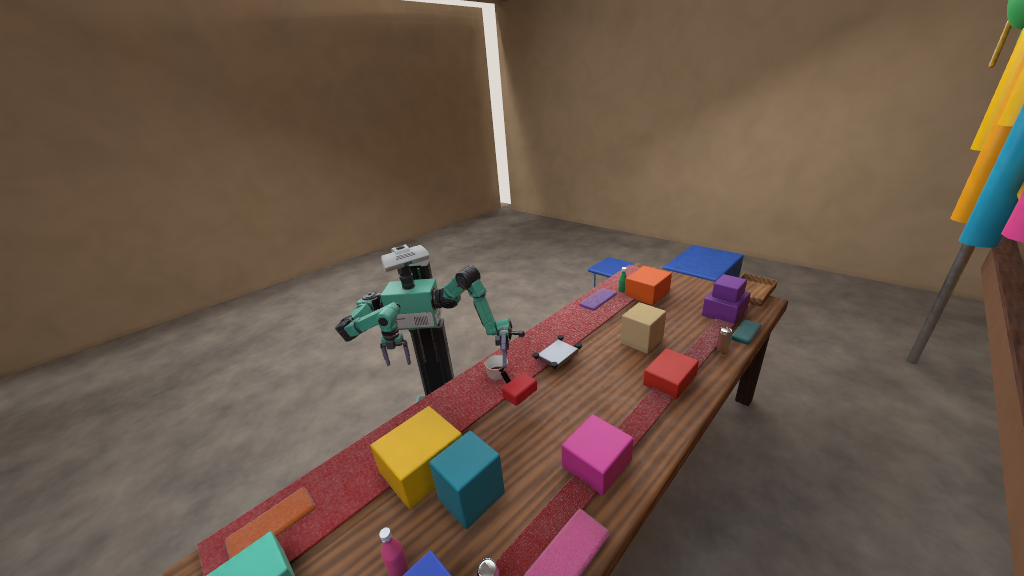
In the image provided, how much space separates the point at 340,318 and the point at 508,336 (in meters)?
3.067

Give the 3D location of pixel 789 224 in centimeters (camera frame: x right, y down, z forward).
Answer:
(314.1, -71.9, 432.1)

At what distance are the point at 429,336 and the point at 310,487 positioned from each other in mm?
955

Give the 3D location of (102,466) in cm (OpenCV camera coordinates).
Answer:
(-278.8, 121.5, 259.9)

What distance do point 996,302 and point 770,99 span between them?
2936mm

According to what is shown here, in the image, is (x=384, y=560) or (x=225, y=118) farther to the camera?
(x=225, y=118)

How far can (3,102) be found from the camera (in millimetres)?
3263

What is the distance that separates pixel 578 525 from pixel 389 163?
18.701ft

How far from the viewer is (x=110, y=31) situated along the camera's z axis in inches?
140.45

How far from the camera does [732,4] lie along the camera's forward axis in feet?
12.971

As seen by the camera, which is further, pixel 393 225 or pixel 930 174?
pixel 393 225

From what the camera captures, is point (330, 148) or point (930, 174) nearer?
point (930, 174)

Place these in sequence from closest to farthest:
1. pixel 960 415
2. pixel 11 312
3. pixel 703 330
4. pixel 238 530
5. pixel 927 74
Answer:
pixel 238 530, pixel 703 330, pixel 960 415, pixel 927 74, pixel 11 312

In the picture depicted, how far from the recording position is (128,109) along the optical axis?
12.400 feet

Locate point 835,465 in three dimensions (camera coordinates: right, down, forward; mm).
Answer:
(1845, 1012, 2177)

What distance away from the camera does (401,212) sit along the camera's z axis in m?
6.170

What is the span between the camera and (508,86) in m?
6.410

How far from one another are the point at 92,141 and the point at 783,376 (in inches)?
254.01

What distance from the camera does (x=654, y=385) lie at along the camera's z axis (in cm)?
172.4

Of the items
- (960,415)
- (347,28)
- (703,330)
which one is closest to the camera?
(703,330)

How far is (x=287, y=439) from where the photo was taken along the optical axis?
2.681 m

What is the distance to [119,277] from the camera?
13.318ft

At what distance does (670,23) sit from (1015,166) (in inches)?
161.99
